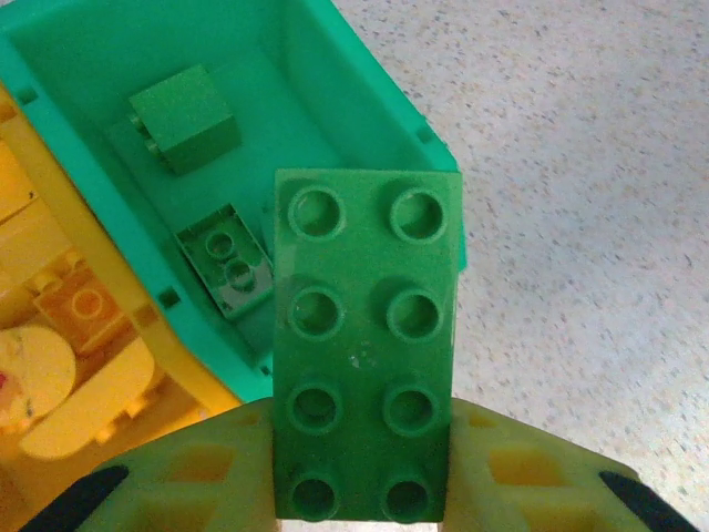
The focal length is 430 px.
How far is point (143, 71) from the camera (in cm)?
20.7
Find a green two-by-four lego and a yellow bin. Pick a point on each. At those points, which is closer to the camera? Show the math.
Green two-by-four lego: at (367, 333), depth ≈ 7.3 cm
Yellow bin: at (89, 239), depth ≈ 14.8 cm
Depths: 7.3 < 14.8
Answer: green two-by-four lego
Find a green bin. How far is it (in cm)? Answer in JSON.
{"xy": [388, 101], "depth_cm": 16.9}
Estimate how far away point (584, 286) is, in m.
0.251
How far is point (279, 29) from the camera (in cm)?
20.7
